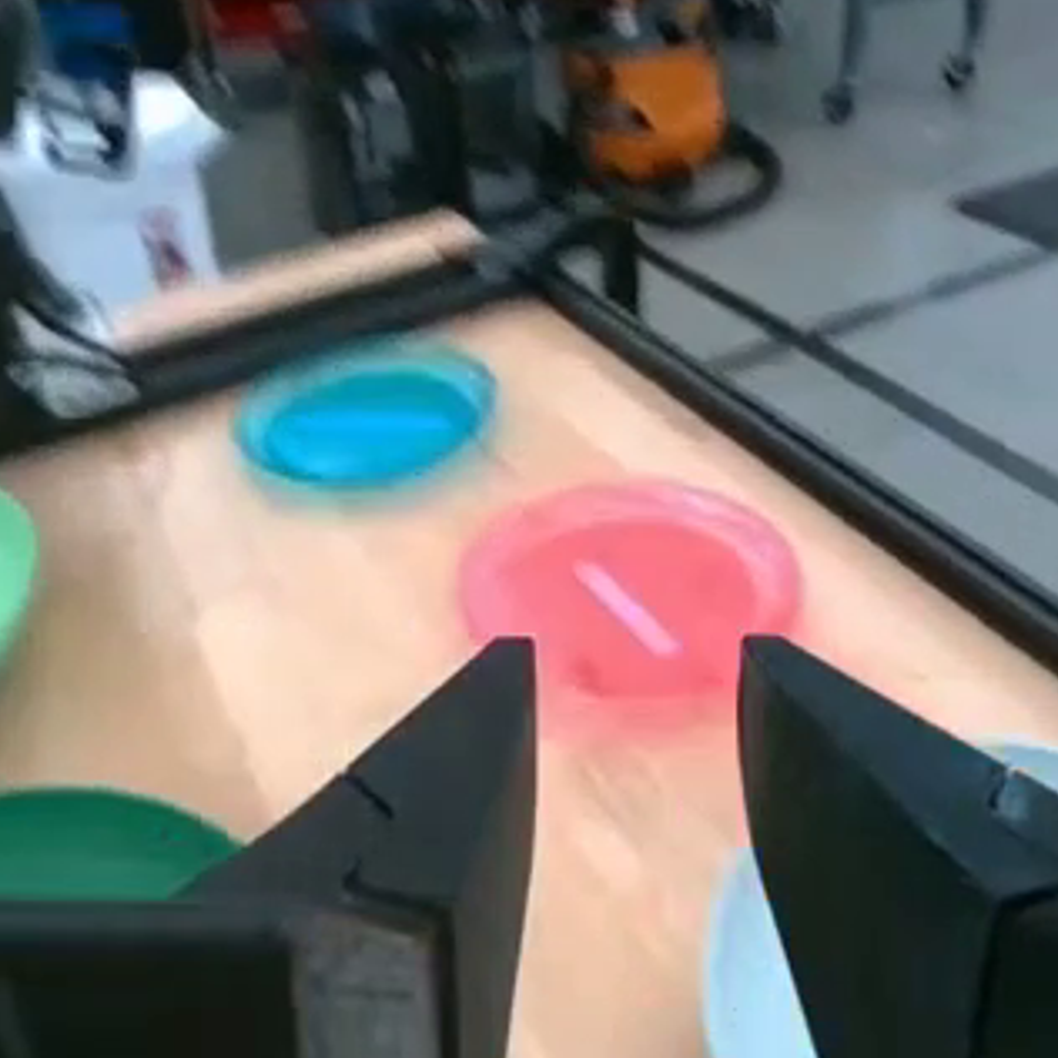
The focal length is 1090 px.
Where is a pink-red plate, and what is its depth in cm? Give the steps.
Location: (631, 570)
Edge pixels: (463, 604), (798, 604)
Apparent size = 798 − 463 = 335 px
Actual size ≈ 14.9 cm
Depth = focal length × actual size / apparent size = 1090 × 14.9 / 335 = 48.5 cm
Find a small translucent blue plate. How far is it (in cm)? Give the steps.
Location: (369, 416)
Edge pixels: (240, 442), (494, 399)
Apparent size = √((494 − 240)² + (442 − 399)²) = 258 px
Actual size ≈ 14.8 cm
Depth = focal length × actual size / apparent size = 1090 × 14.8 / 258 = 62.5 cm
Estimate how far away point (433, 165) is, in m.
2.82
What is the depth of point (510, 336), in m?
0.72
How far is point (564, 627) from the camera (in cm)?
48.3
